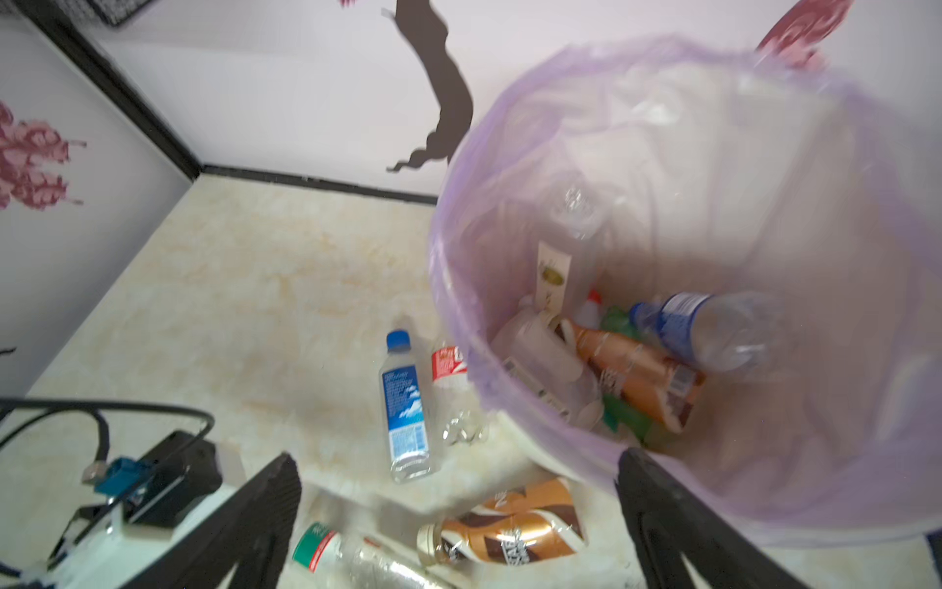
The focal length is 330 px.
Is the breadth of the blue-capped bottle located at 410,452 smaller than 1.1 inches?
Options: Yes | No
No

What's the camera's distance to the blue-capped bottle located at 410,452?
Options: 13.8 inches | 7.0 inches
13.8 inches

